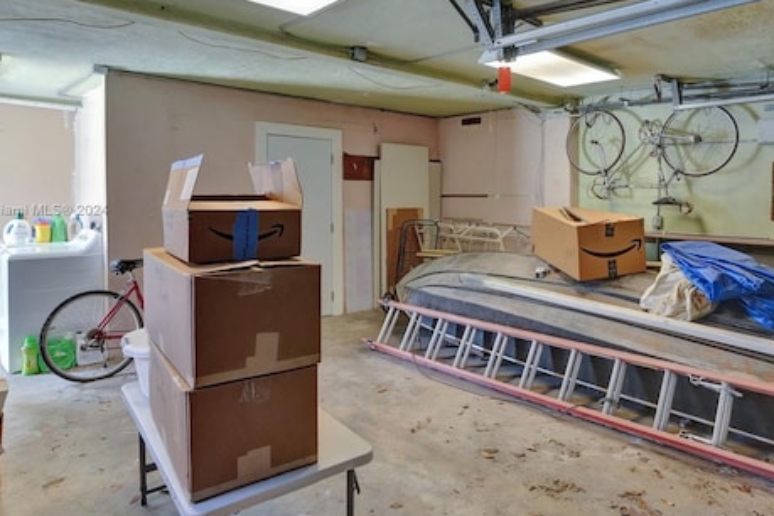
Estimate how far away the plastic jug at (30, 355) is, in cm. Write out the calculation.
Opposite edges: (30, 335), (30, 375)
True size ≈ 29.2 cm
Apparent size = 375 − 335 = 40 px
Focal length ≈ 510 px
Distance from the camera = focal length × true size / apparent size = 510 × 29.2 / 40 = 372.3 cm
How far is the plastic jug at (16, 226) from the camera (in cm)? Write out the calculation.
Opposite edges: (16, 211), (16, 245)
True size ≈ 29.4 cm
Apparent size = 245 − 211 = 34 px
Distance from the camera = focal length × true size / apparent size = 510 × 29.4 / 34 = 441.0 cm
